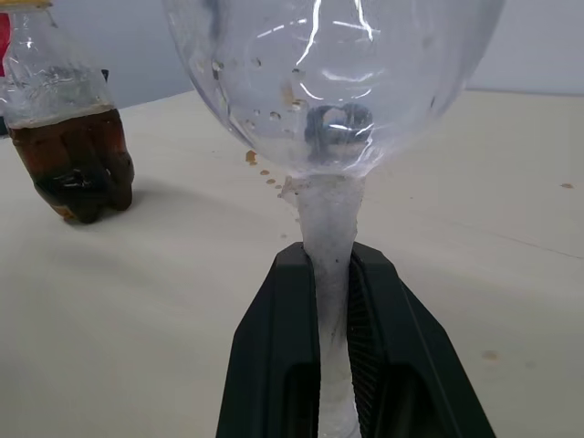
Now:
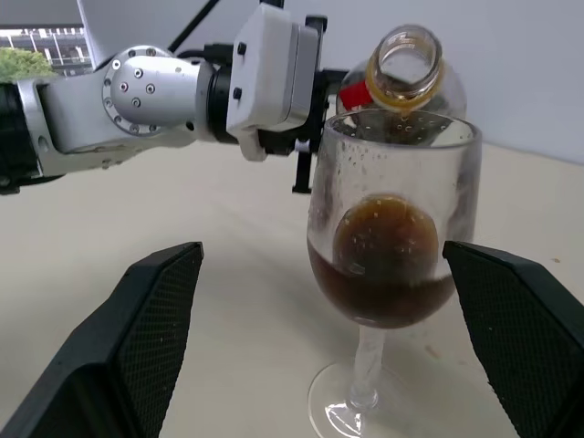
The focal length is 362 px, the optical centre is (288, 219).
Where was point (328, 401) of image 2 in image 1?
out of view
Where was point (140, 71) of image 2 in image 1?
out of view
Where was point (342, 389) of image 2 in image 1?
out of view
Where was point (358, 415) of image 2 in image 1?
out of view
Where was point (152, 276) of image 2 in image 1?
on the gripper
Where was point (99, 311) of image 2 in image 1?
on the gripper
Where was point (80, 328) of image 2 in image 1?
on the gripper
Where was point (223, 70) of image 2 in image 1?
out of view
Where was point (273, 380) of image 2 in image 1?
out of view
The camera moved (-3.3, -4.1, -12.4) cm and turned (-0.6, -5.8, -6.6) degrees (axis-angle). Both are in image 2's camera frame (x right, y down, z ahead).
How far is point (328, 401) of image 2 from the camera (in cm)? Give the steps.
Match in image 1: out of view, so can't triangulate
Depth: about 22.2 cm
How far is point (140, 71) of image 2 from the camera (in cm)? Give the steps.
Match in image 1: out of view, so can't triangulate
Depth: about 20.5 cm
